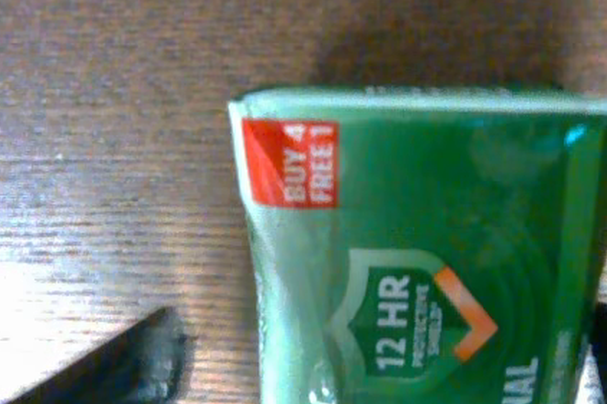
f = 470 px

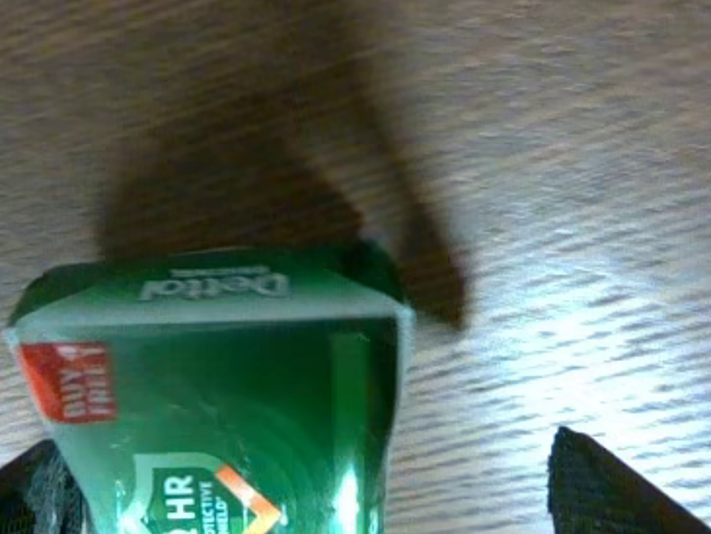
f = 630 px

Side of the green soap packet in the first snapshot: right.
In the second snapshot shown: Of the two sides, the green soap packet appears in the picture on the left.
